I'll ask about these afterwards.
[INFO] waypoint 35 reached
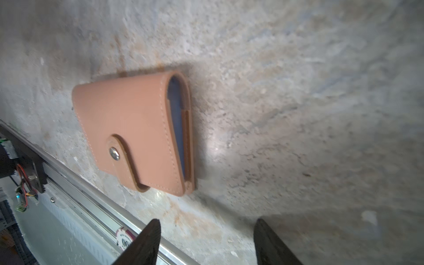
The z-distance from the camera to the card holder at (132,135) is 97 mm.
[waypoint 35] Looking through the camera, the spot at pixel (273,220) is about 92 mm away.
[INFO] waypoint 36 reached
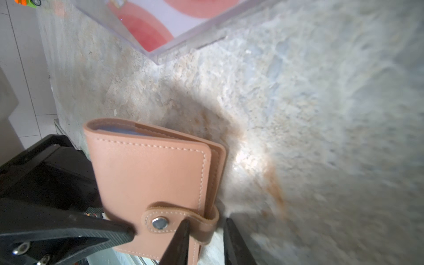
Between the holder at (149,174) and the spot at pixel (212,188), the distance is 36 mm.
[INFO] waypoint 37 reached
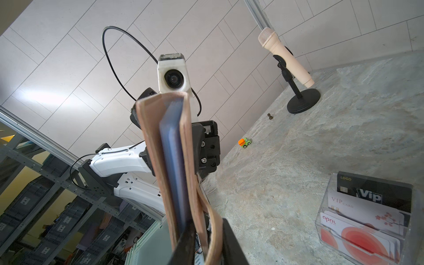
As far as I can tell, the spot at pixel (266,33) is 473 mm from the camera.
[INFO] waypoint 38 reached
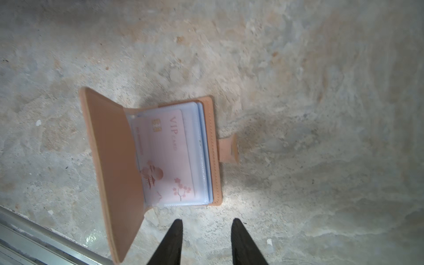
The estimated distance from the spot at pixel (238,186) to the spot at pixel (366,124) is 126 mm.
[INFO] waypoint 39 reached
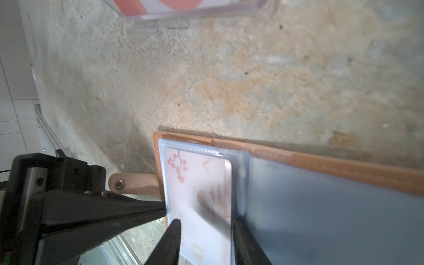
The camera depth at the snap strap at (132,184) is 145 mm.
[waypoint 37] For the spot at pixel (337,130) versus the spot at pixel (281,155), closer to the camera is the spot at pixel (337,130).
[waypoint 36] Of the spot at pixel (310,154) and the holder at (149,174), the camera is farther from the holder at (149,174).
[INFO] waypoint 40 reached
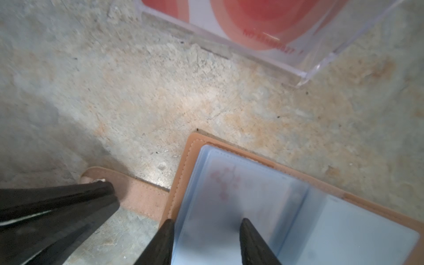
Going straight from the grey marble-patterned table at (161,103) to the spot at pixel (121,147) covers 39 mm.
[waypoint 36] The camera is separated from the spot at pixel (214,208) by 96 mm.
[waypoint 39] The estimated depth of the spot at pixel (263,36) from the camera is 69 mm.
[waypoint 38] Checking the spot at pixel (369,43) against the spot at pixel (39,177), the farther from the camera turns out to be the spot at pixel (39,177).
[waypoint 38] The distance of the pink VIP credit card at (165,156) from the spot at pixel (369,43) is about 206 mm.
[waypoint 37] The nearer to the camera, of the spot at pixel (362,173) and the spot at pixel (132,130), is the spot at pixel (362,173).
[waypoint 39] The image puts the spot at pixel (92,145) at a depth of 235 mm.
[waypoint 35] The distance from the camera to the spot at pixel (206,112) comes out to 93 mm.
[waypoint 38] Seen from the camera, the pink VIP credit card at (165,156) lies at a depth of 155 mm.
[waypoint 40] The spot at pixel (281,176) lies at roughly 96 mm from the camera.
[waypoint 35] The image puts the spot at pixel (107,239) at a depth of 204 mm.
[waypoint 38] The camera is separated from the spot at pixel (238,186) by 156 mm.
